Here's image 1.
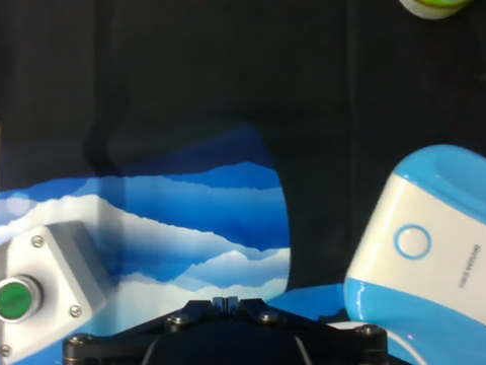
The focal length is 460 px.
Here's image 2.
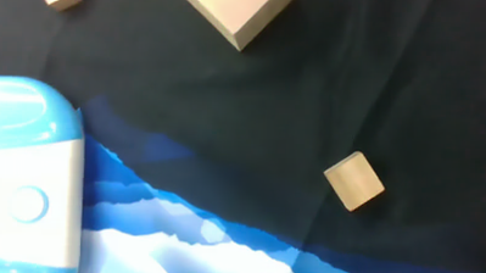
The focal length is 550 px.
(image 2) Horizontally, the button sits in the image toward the left.
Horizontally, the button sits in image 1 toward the right.
